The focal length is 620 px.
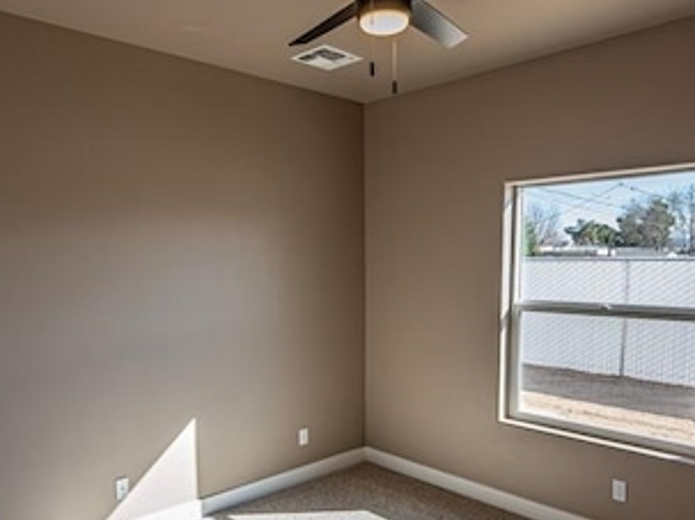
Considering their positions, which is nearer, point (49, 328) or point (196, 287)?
point (49, 328)

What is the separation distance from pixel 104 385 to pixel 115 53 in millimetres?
1754

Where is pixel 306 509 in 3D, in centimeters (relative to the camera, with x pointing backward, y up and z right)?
(-379, -161, -26)

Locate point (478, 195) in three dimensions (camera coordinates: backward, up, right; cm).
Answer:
(-392, 38, 83)

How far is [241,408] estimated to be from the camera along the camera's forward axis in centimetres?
394

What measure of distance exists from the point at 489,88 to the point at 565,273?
47.8 inches

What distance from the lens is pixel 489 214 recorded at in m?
3.86

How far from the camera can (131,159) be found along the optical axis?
3.47 metres

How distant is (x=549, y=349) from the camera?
3655mm

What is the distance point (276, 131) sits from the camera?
414 cm

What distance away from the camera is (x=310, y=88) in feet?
14.1

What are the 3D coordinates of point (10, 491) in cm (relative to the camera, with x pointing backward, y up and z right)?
(-297, -115, -165)

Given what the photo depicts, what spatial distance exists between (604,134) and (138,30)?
245cm

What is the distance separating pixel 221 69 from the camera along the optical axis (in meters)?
3.86

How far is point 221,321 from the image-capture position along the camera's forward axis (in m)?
3.85

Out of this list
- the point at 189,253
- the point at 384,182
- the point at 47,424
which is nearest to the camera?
the point at 47,424

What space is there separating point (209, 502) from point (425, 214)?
2.35 meters

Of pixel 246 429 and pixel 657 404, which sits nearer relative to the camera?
pixel 657 404

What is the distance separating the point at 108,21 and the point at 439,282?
2.40 m

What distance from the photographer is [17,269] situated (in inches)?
120

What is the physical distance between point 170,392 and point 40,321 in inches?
32.8

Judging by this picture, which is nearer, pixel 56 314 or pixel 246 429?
pixel 56 314

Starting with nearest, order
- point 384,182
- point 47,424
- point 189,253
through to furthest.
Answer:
point 47,424 → point 189,253 → point 384,182
